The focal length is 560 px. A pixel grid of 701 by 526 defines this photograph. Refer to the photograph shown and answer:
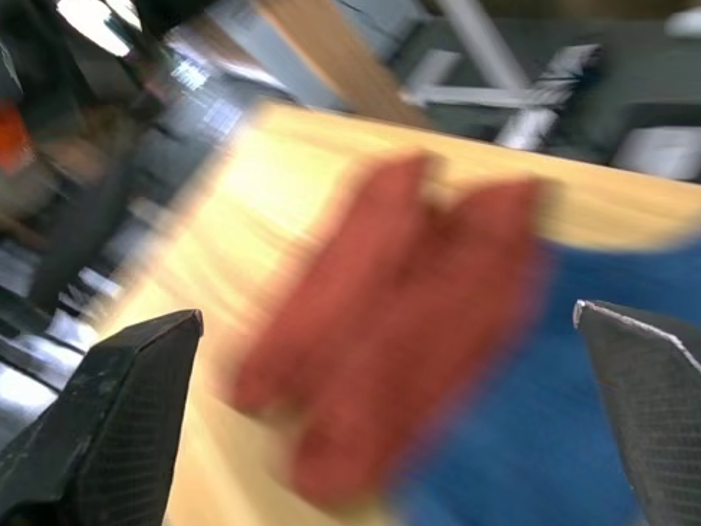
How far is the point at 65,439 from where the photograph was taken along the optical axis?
6.3 cm

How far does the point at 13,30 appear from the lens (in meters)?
0.131

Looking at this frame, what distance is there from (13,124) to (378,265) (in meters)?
0.229

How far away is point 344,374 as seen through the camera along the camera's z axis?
0.308 metres

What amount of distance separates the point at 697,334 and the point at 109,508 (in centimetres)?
7.9

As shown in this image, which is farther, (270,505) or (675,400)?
(270,505)

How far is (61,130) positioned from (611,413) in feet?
0.515

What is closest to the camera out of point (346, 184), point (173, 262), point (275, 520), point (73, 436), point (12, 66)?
point (73, 436)

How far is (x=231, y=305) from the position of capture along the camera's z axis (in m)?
0.470

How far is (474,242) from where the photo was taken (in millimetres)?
307

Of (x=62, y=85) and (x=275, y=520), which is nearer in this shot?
(x=62, y=85)

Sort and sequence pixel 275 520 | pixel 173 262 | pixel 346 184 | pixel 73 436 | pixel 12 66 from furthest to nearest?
1. pixel 173 262
2. pixel 346 184
3. pixel 275 520
4. pixel 12 66
5. pixel 73 436

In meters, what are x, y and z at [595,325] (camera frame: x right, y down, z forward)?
(0.043, 0.011, 0.099)

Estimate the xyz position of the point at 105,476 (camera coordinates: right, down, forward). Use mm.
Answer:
(-29, 25, 65)

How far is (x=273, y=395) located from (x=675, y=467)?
29.8 cm

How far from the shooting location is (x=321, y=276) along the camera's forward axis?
1.278ft

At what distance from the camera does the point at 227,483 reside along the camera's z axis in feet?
1.119

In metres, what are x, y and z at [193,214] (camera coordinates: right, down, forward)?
(-0.182, -0.055, 0.647)

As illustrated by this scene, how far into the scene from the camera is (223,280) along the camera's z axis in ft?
1.661

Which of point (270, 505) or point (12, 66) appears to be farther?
point (270, 505)

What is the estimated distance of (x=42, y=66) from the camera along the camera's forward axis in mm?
143

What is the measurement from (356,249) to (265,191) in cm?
20.8
